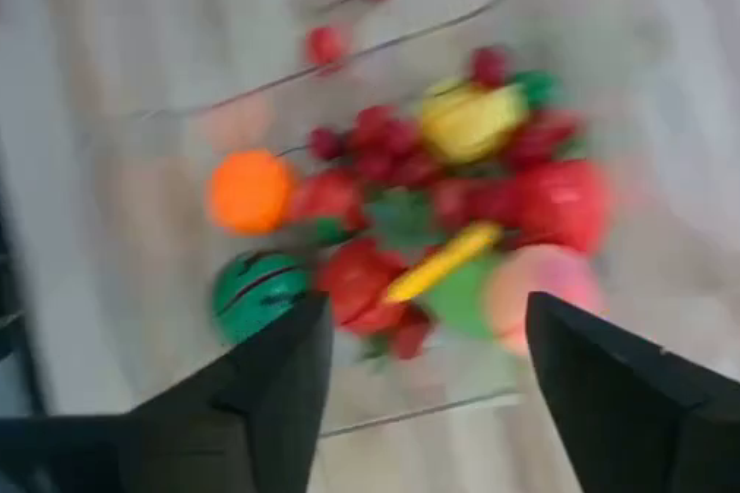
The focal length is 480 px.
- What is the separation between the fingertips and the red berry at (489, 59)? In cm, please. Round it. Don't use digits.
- seventeen centimetres
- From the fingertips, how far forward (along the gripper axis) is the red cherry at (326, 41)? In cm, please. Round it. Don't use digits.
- twenty-one centimetres
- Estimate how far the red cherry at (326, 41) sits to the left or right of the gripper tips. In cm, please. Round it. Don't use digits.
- left five centimetres
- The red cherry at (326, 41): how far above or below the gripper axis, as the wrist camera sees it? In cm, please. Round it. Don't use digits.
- up six centimetres
